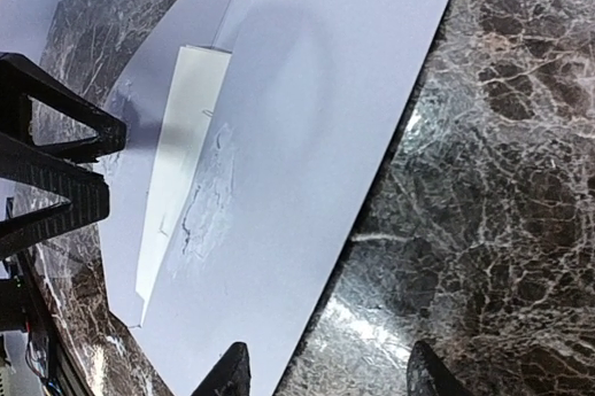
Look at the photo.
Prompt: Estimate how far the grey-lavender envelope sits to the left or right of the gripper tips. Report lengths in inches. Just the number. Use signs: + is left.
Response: 0.2

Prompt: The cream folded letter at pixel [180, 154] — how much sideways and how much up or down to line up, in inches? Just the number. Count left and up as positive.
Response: 2.9, 0.4

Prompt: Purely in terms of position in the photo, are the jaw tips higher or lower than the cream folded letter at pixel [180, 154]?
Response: lower

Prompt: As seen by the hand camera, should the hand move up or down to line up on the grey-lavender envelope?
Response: up

